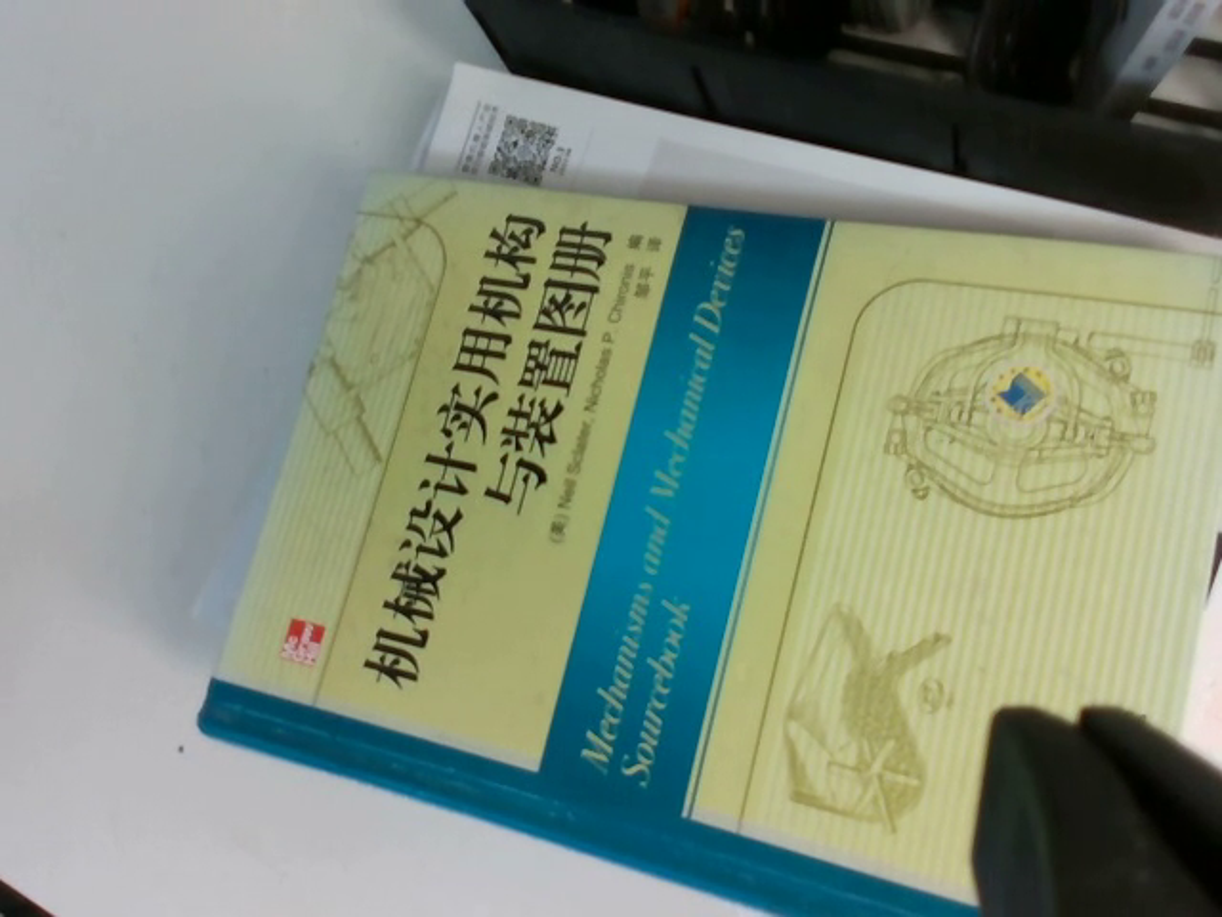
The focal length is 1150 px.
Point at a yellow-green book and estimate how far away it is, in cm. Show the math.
Pixel: (631, 518)
Opposite edges: (270, 510), (1202, 605)
Size in the image = √((1202 - 270)² + (605 - 510)²) = 937 px
Actual size ≈ 26.6 cm
Depth = focal length · actual size / size in the image = 1150 · 26.6 / 937 = 32.6 cm
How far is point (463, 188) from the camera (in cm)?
37.9
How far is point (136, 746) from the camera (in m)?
0.43
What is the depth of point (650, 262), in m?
0.36
